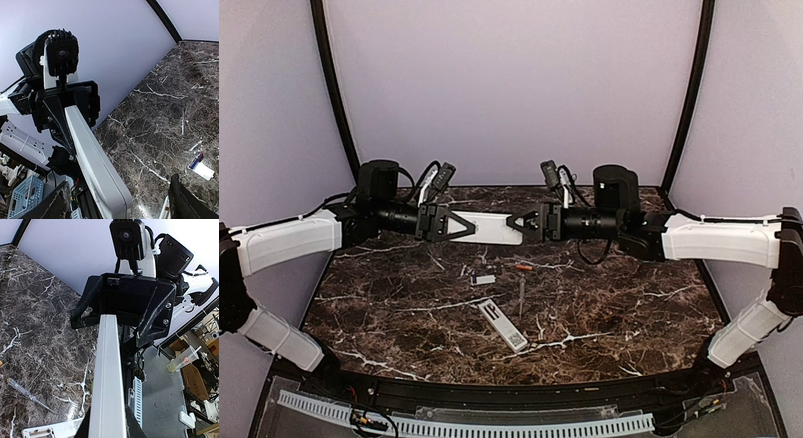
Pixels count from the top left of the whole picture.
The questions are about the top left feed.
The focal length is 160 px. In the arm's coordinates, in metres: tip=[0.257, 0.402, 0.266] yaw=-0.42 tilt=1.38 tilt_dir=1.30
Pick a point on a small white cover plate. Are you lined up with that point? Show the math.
Small white cover plate: pixel (204, 170)
Spot straight below the gripper: (119, 189)
Gap right in the picture ≈ 0.033 m
Gap up in the picture ≈ 0.098 m
Picture right, in the arm's axes = (cos(yaw), sin(yaw)) = (cos(-0.42), sin(-0.42)) = (0.913, -0.408)
Picture up, in the arm's axes = (-sin(yaw), cos(yaw)) = (0.408, 0.913)
Move = gap right × picture right + gap up × picture up = 0.033 × (0.913, -0.408) + 0.098 × (0.408, 0.913) = (0.070, 0.076) m
Goal = tip + move = (0.257, 0.402) + (0.070, 0.076) = (0.327, 0.478) m
Length of the move = √(0.070² + 0.076²) = 0.103 m
Lined up (within 0.02 m)? 0.103 ≥ 0.02, so no
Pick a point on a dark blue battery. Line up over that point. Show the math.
Dark blue battery: pixel (196, 160)
Spot straight below the gripper: (119, 189)
Gap right in the picture ≈ 0.026 m
Gap up in the picture ≈ 0.124 m
Picture right, in the arm's axes = (cos(yaw), sin(yaw)) = (cos(-0.42), sin(-0.42)) = (0.913, -0.408)
Picture up, in the arm's axes = (-sin(yaw), cos(yaw)) = (0.408, 0.913)
Move = gap right × picture right + gap up × picture up = 0.026 × (0.913, -0.408) + 0.124 × (0.408, 0.913) = (0.074, 0.103) m
Goal = tip + move = (0.257, 0.402) + (0.074, 0.103) = (0.331, 0.505) m
Length of the move = √(0.074² + 0.103²) = 0.127 m
Lined up before the move (within 0.02 m)? 0.127 ≥ 0.02, so no
